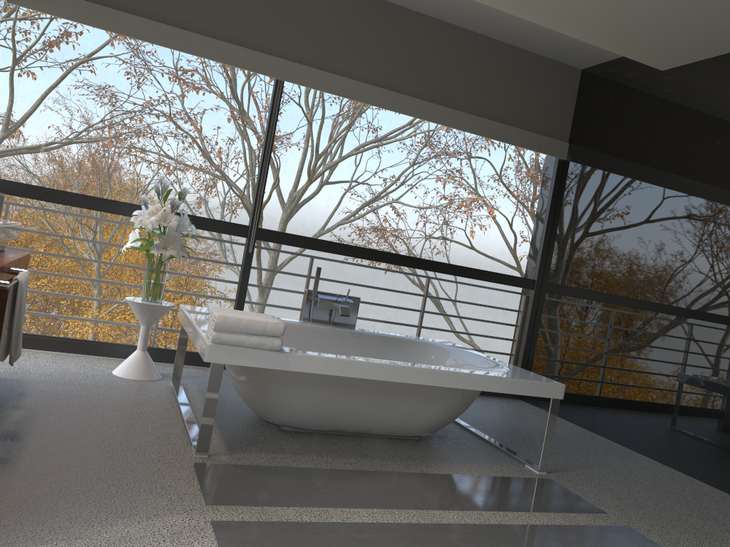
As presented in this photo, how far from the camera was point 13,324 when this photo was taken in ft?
8.01

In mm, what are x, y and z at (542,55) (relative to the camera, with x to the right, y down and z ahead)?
(1531, -1833, 5462)

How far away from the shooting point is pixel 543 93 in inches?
217

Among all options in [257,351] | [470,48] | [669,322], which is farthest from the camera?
[470,48]

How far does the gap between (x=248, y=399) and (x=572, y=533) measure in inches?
66.2

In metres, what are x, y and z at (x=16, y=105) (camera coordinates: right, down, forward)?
(-3.31, -1.53, 6.00)

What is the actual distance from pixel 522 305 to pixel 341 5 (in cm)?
610

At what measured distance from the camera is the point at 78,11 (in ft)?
13.6

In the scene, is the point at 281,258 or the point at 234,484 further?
the point at 281,258

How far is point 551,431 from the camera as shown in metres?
3.46

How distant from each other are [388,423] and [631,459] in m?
1.82

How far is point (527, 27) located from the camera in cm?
494

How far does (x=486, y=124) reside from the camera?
5303 millimetres

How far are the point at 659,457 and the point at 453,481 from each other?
1.94m

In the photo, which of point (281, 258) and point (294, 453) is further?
point (281, 258)

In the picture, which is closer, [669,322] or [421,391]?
[421,391]

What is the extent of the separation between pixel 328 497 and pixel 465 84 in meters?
3.73

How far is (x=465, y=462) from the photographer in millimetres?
3415

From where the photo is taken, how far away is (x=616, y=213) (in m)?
4.95

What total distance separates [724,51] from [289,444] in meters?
3.78

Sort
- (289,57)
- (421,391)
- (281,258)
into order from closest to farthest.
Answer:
1. (421,391)
2. (289,57)
3. (281,258)

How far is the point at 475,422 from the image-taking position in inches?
174

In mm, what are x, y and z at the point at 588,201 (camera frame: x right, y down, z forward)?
(1862, -544, 5267)
